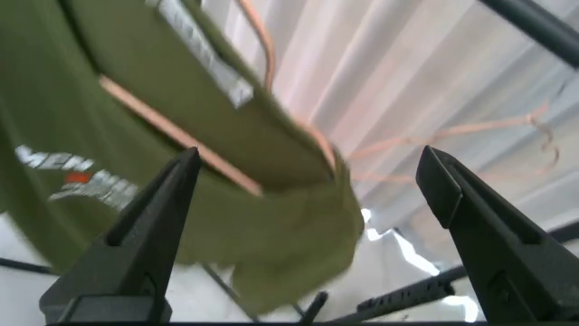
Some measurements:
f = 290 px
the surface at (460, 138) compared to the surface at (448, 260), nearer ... the surface at (460, 138)
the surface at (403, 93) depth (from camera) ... 44.2 inches
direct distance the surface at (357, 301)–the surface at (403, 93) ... 33.8 inches
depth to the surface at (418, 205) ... 48.9 inches
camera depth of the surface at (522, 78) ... 33.6 inches
